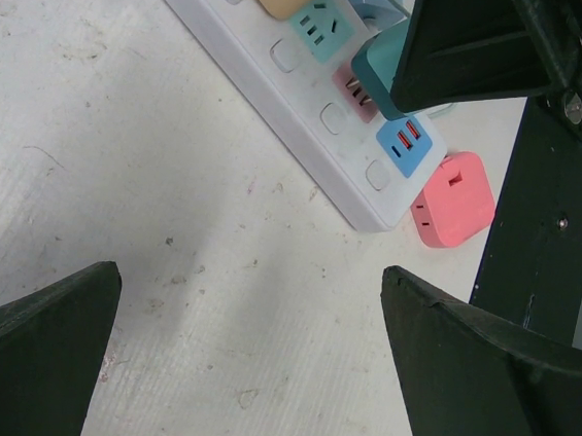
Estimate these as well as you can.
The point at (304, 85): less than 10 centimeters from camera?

No.

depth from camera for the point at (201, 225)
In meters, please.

Approx. 0.232 meters.

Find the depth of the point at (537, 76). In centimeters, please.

Approx. 16.6 centimeters.

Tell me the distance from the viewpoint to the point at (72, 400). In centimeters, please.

Approx. 11.2 centimeters.

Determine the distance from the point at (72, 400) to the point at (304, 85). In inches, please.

Approx. 7.1 inches.

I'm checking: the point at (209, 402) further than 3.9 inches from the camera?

Yes.

